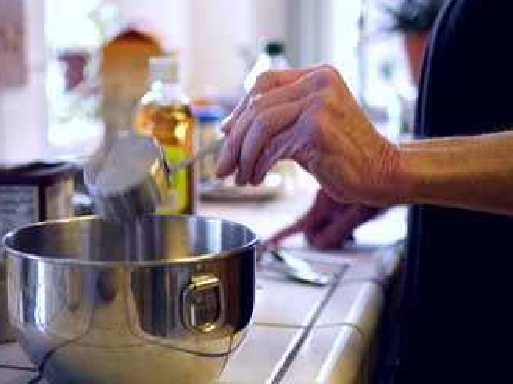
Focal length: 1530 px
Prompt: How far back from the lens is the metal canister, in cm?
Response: ~157 cm.

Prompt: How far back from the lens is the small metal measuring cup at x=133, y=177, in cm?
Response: ~138 cm.

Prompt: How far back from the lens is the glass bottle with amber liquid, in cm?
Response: ~187 cm.

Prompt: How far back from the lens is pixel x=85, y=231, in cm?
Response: ~143 cm.

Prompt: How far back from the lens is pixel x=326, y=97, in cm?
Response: ~137 cm.

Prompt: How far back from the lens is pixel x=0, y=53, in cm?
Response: ~215 cm.

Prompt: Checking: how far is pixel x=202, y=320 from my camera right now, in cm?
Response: ~123 cm.

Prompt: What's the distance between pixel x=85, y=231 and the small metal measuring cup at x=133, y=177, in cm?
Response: ~8 cm.

